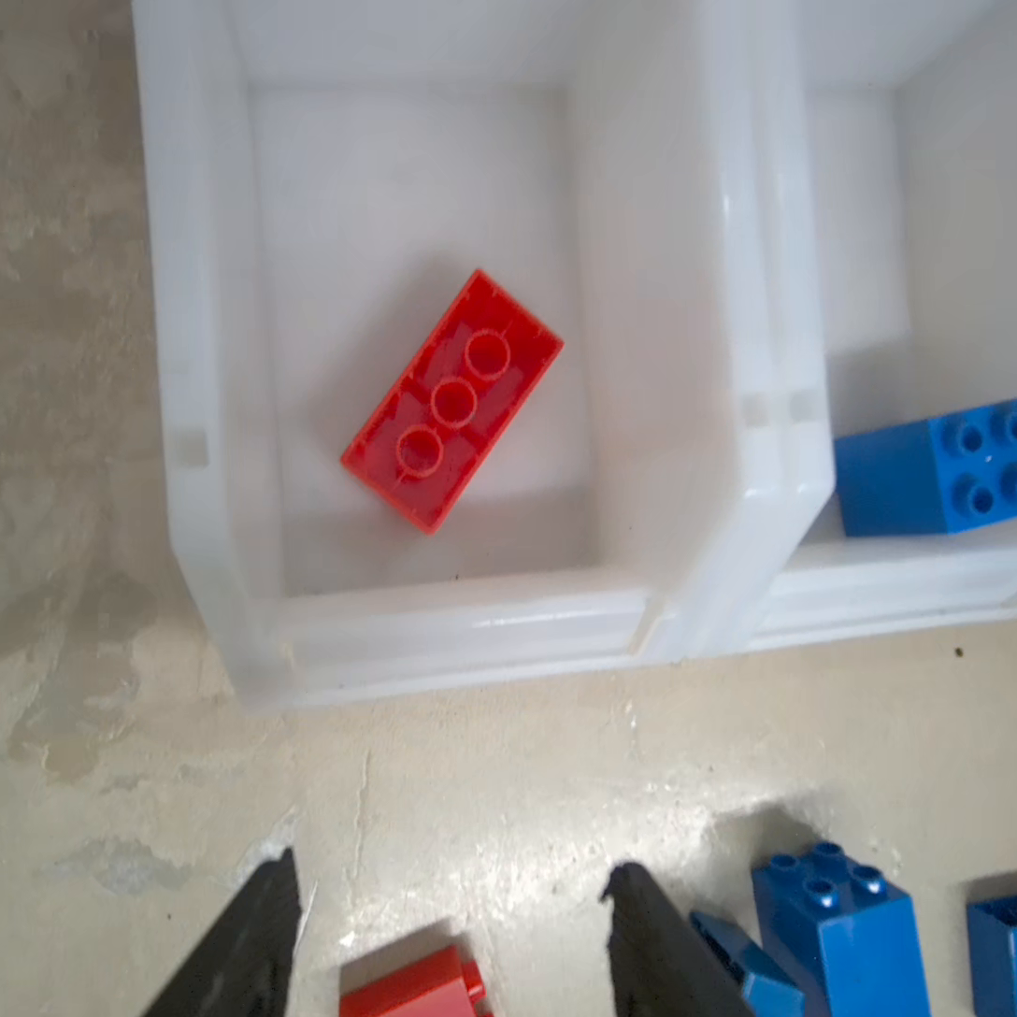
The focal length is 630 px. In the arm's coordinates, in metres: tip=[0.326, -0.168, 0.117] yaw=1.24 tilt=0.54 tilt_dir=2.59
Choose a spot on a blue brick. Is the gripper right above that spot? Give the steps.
Blue brick: at (935, 470)
Going straight down, the gripper lands at: (408, 743)
Gap right in the picture ≈ 0.146 m
Gap up in the picture ≈ 0.074 m
Picture right, in the arm's axes = (cos(yaw), sin(yaw)) = (cos(1.24), sin(1.24)) = (0.325, 0.946)
Picture up, in the arm's axes = (-sin(yaw), cos(yaw)) = (-0.946, 0.325)
Move = gap right × picture right + gap up × picture up = 0.146 × (0.325, 0.946) + 0.074 × (-0.946, 0.325) = (-0.023, 0.162) m
New position = tip + move = (0.326, -0.168) + (-0.023, 0.162) = (0.303, -0.006) m
Length of the move = √((-0.023)² + 0.162²) = 0.164 m
Lined up (within 0.02 m)? 0.164 ≥ 0.02, so no
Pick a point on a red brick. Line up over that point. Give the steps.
Red brick: at (451, 400)
Going straight down, the gripper lands at: (408, 743)
Gap right in the picture ≈ 0.010 m
Gap up in the picture ≈ 0.092 m
Picture right, in the arm's axes = (cos(yaw), sin(yaw)) = (cos(1.24), sin(1.24)) = (0.325, 0.946)
Picture up, in the arm's axes = (-sin(yaw), cos(yaw)) = (-0.946, 0.325)
Move = gap right × picture right + gap up × picture up = 0.010 × (0.325, 0.946) + 0.092 × (-0.946, 0.325) = (-0.084, 0.039) m
New position = tip + move = (0.326, -0.168) + (-0.084, 0.039) = (0.242, -0.129) m
Length of the move = √((-0.084)² + 0.039²) = 0.093 m
Already lined up (within 0.02 m)? 0.093 ≥ 0.02, so no
